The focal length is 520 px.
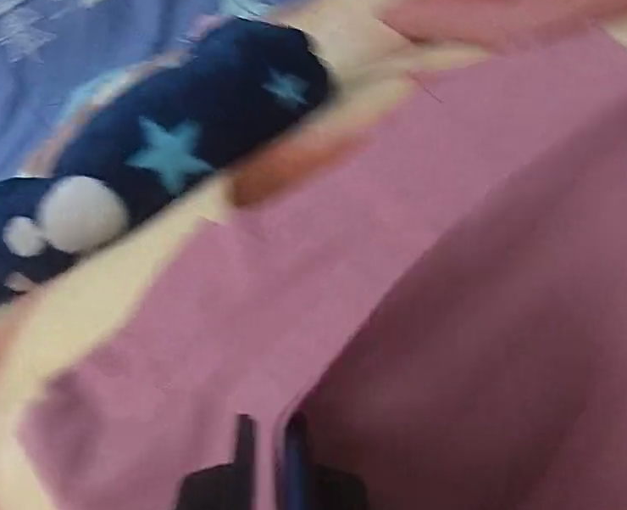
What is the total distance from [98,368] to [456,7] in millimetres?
543

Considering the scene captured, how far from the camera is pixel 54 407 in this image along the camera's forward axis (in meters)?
0.21

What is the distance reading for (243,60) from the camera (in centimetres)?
35.8

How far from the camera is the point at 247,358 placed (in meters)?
0.22

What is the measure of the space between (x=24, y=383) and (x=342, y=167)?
0.23 metres

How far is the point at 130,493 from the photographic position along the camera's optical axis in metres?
0.18

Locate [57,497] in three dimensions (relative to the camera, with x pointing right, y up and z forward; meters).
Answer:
(-0.105, -0.100, 0.177)

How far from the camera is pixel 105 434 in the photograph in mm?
204

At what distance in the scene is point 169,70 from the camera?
365 millimetres

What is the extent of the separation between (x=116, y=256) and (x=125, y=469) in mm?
177

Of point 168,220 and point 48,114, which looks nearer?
point 168,220

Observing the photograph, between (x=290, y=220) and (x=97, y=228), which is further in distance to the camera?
(x=97, y=228)

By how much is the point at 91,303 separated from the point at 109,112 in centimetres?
15.4

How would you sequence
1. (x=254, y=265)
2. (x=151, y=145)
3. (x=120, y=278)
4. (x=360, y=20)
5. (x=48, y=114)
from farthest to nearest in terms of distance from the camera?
(x=48, y=114) → (x=360, y=20) → (x=151, y=145) → (x=120, y=278) → (x=254, y=265)

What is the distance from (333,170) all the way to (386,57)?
272mm

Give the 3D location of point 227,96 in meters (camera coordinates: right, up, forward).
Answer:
(-0.060, 0.115, 0.358)

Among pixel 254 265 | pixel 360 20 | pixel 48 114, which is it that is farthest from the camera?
pixel 48 114

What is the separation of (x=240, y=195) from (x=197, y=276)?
0.291 feet

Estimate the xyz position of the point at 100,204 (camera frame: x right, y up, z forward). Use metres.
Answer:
(-0.153, 0.039, 0.352)

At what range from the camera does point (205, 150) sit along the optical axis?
0.36m

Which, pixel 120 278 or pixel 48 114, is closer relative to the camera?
pixel 120 278

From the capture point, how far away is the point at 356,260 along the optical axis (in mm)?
246

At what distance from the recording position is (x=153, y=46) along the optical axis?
34.96 inches
